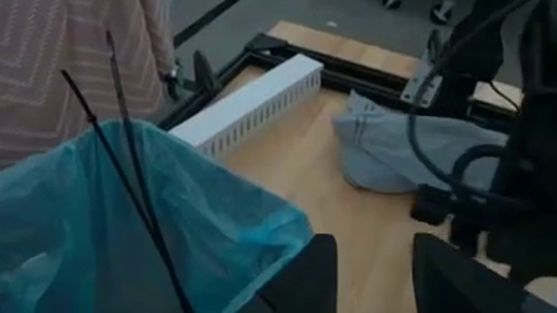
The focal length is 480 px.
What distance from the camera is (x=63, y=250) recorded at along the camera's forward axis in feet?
1.160

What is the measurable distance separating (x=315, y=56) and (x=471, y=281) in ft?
2.698

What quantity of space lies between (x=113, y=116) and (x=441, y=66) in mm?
1140

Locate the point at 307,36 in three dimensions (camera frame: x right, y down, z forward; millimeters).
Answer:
(61, -239, 955)

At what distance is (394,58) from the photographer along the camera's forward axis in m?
0.904

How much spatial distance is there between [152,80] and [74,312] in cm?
132.8

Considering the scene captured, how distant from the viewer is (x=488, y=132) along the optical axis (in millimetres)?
593

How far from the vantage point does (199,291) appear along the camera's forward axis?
38.3 cm

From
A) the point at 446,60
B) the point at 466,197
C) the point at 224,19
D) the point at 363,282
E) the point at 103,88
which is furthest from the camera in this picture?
the point at 224,19

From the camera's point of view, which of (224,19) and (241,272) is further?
(224,19)

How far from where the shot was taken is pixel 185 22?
2.577 meters

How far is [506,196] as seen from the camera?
0.366 metres

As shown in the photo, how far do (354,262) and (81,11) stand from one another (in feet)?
3.625

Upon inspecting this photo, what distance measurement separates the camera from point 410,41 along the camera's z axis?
97.74 inches

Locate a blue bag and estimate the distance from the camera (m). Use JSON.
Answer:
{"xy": [56, 243], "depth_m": 0.350}

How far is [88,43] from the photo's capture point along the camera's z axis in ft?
4.535

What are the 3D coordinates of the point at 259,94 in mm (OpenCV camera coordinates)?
(-26, -92, 727)

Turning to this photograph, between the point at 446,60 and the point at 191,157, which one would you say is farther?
the point at 446,60
